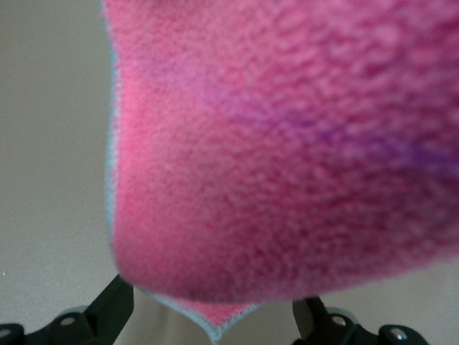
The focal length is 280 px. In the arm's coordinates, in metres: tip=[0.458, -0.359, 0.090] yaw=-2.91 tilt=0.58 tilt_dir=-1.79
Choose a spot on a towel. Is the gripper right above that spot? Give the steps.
Towel: at (282, 167)
Spot straight below the gripper: (214, 280)
Offset right in the picture ≈ 0.003 m
Offset up in the picture ≈ 0.028 m
Picture right, in the arm's axes = (cos(yaw), sin(yaw)) = (cos(-2.91), sin(-2.91)) = (-0.973, -0.230)
Picture up, in the arm's axes = (-sin(yaw), cos(yaw)) = (0.230, -0.973)
Move = offset right × picture right + offset up × picture up = 0.003 × (-0.973, -0.230) + 0.028 × (0.230, -0.973) = (0.004, -0.028) m
Target = tip + move = (0.458, -0.359) + (0.004, -0.028) = (0.462, -0.387) m
Distance to move = √(0.004² + (-0.028)²) = 0.028 m
Lined up (within 0.02 m)? 0.028 ≥ 0.02, so no
